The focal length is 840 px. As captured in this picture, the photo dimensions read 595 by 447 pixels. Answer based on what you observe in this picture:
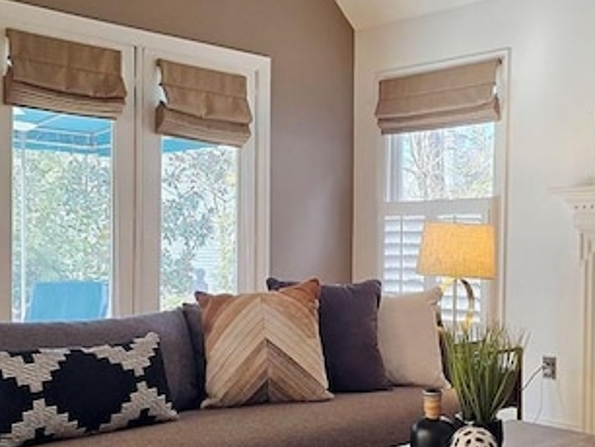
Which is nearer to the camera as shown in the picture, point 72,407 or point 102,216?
point 72,407

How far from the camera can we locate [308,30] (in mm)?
5318

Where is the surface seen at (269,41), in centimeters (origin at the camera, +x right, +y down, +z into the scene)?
(-17, -109, 509)

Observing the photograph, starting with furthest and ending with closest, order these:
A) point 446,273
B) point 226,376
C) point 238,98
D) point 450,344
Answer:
point 238,98, point 446,273, point 226,376, point 450,344

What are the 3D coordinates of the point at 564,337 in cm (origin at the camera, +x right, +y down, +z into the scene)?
(143, 61, 441)

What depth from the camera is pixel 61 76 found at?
4.08 meters

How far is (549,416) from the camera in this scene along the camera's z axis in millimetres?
4460

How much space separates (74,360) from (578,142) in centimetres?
292

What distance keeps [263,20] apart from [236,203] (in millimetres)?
1108

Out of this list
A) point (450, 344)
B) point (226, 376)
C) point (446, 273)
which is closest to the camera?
point (450, 344)

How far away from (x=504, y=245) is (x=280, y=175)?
1408 millimetres

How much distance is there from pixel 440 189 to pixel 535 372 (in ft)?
4.10

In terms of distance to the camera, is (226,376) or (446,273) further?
(446,273)

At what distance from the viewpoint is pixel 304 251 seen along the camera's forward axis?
5.25 metres

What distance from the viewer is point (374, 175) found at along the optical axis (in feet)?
17.9

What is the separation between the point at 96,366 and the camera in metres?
2.74

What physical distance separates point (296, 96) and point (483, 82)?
1.16 m

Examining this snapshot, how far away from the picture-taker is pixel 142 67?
4.47 m

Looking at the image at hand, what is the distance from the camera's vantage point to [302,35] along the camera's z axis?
17.3 ft

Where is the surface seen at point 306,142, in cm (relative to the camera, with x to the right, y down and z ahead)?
(6, -51, 531)

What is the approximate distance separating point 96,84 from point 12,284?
1061 mm

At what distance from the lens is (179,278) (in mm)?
4635

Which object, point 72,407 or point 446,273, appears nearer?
point 72,407
